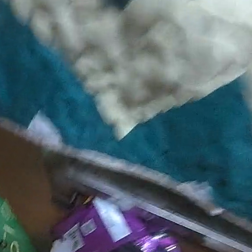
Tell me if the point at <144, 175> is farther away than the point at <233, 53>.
yes
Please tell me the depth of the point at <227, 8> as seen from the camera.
13.5 centimeters
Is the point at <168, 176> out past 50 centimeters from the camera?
no
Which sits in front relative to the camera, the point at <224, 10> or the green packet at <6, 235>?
the point at <224, 10>
